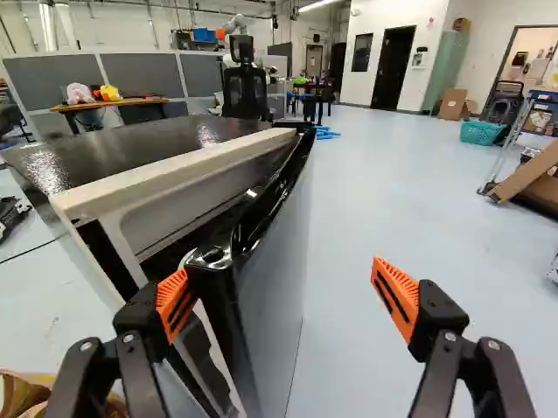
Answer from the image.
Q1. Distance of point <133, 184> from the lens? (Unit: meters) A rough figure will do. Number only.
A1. 0.23

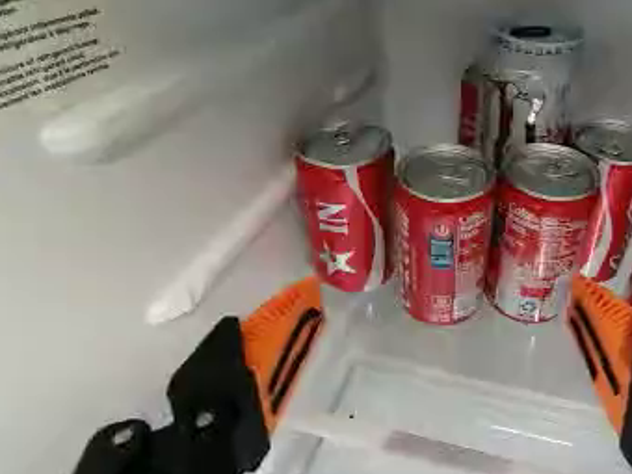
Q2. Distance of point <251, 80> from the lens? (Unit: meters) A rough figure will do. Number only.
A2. 0.24

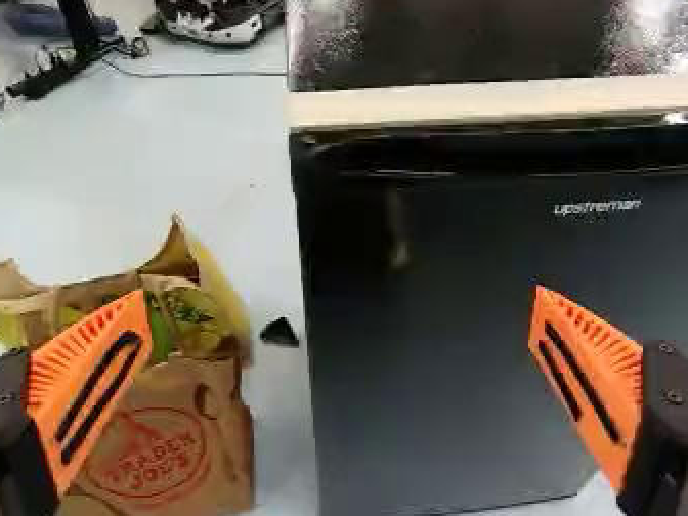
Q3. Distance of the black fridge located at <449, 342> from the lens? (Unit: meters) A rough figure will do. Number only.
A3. 0.48

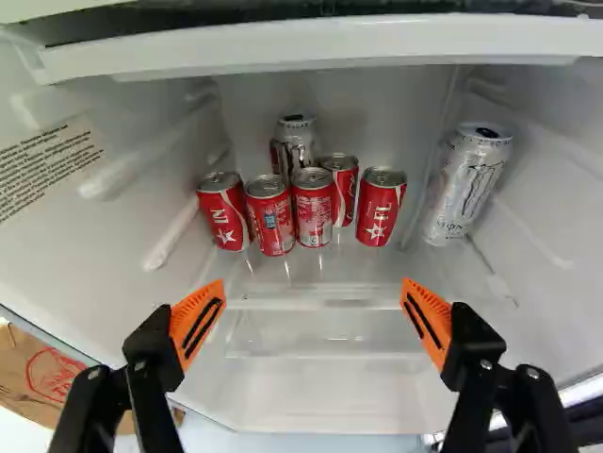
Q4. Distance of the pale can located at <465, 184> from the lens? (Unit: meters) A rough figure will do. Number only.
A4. 0.25

